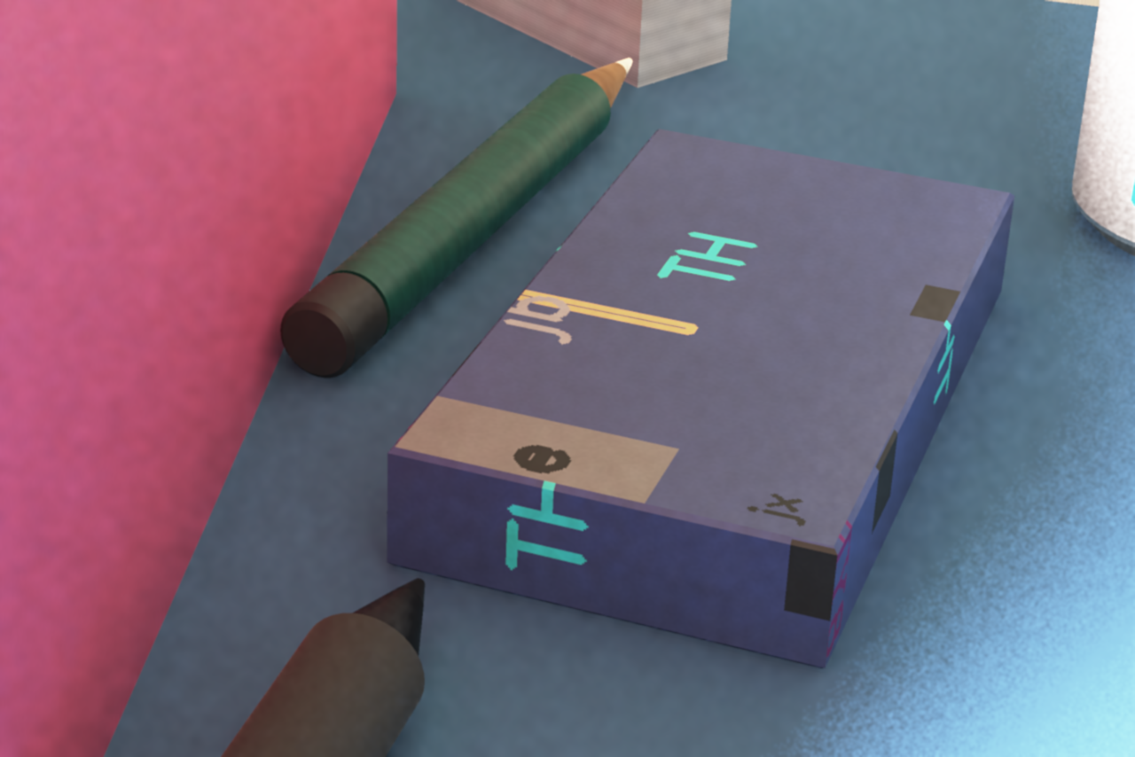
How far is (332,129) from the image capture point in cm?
45.5

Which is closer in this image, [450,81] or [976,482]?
[976,482]

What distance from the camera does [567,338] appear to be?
15.41 inches

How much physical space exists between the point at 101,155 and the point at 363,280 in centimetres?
12.0

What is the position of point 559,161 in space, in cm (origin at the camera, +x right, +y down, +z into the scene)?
(-0.2, -4.2, 48.0)

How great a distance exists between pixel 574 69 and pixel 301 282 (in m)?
0.122

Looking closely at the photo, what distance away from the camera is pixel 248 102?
38.3 cm

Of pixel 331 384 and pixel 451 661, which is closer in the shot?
pixel 451 661

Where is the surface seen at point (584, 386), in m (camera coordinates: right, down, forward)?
(0.003, 0.001, 0.378)

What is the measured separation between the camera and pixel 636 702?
1.132ft

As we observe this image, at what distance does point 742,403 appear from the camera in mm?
376

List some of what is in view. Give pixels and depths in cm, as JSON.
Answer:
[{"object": "marker", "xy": [447, 223], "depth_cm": 44.3}]

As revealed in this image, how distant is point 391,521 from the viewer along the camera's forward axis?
36.7 centimetres

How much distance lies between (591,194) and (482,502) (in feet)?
0.449

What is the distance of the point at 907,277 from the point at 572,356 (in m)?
0.063

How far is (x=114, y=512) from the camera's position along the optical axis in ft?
1.066

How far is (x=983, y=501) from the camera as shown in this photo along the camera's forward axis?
393mm
